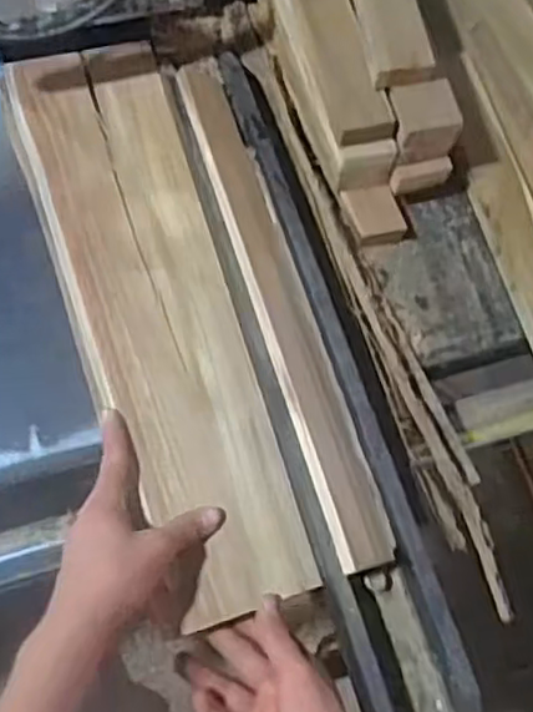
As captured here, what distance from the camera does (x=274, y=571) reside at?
609 millimetres

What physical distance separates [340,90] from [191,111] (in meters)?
0.135

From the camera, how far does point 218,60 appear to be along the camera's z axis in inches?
29.10

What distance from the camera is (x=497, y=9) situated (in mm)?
759

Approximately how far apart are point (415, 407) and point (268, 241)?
0.601 ft

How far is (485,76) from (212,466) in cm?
46.5

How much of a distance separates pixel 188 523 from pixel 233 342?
152mm

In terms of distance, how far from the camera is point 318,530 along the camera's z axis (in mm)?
593

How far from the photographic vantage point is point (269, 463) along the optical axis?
63.2cm

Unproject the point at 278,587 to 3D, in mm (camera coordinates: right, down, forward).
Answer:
(8, 167, 605)

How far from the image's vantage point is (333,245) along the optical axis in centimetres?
70.3

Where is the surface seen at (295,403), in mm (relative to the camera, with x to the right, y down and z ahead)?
(22, 35, 616)

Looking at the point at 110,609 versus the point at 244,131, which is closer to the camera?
the point at 110,609

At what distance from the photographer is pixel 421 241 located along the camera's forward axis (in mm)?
744

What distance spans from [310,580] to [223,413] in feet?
0.460

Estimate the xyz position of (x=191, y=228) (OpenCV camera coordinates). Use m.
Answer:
(-0.066, -0.112, 0.692)

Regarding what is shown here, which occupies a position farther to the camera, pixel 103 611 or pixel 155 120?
pixel 155 120

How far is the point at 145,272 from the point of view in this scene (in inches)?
26.61

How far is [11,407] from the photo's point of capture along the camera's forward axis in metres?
0.649

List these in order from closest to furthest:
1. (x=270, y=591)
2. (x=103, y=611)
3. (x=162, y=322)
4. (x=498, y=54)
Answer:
1. (x=103, y=611)
2. (x=270, y=591)
3. (x=162, y=322)
4. (x=498, y=54)

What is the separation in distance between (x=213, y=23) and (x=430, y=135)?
267 mm

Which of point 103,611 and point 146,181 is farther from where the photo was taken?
point 146,181

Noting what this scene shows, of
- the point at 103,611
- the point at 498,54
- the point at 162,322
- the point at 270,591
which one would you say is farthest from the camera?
the point at 498,54
